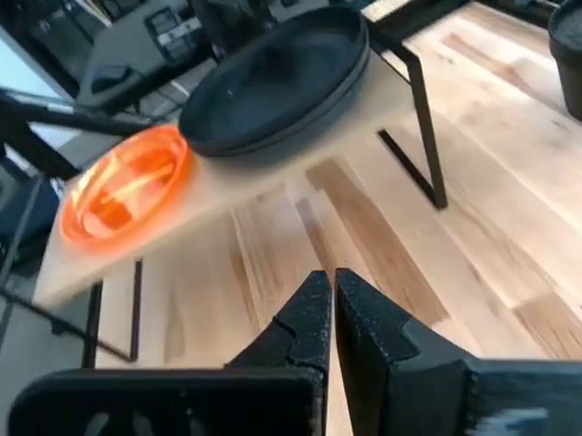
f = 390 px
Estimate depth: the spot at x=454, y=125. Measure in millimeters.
Along the camera's viewing axis, the spot at x=454, y=125 is 486 millimeters out.
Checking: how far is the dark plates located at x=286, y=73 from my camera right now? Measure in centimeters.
The depth of the dark plates located at x=286, y=73 is 40.0 centimeters.
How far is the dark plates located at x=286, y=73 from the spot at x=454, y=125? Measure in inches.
distance from the dark plates located at x=286, y=73 to the spot at x=454, y=125 is roughly 8.9 inches
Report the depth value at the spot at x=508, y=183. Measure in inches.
Along the camera's viewing axis, the spot at x=508, y=183 is 15.9 inches out.
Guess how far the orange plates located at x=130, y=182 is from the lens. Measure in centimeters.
The camera sees the orange plates located at x=130, y=182 at a depth of 42.3 centimeters.
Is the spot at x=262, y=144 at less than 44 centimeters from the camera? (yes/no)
yes
